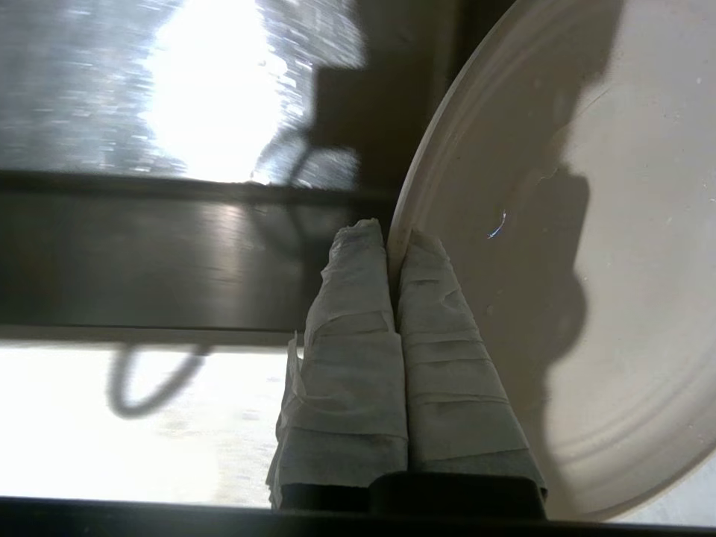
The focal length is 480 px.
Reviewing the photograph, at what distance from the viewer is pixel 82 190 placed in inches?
8.44

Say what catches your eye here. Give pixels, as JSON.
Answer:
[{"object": "cream plate", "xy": [629, 247]}]

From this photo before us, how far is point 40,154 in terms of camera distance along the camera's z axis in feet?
0.701

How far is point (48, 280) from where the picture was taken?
191 mm

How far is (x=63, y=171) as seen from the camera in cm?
21.3

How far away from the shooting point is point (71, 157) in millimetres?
214
